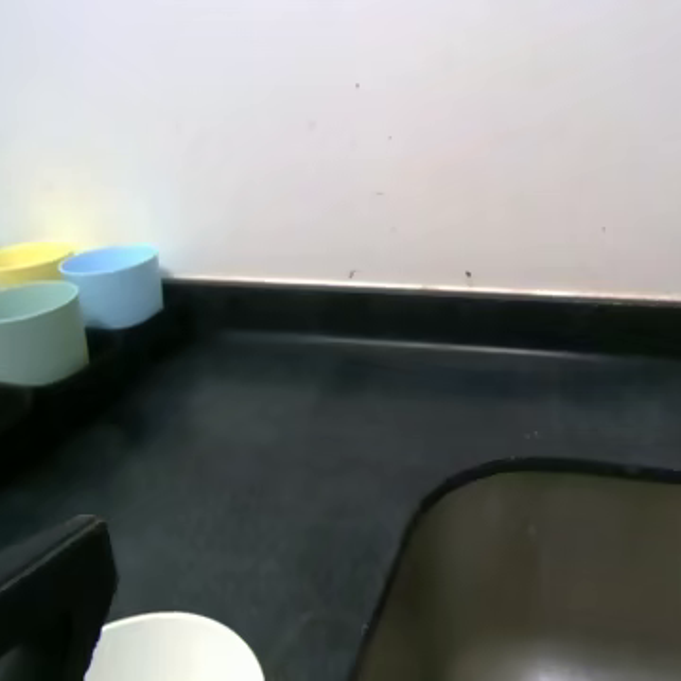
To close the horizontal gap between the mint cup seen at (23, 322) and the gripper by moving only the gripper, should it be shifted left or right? left
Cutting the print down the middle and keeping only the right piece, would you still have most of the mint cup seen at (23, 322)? no
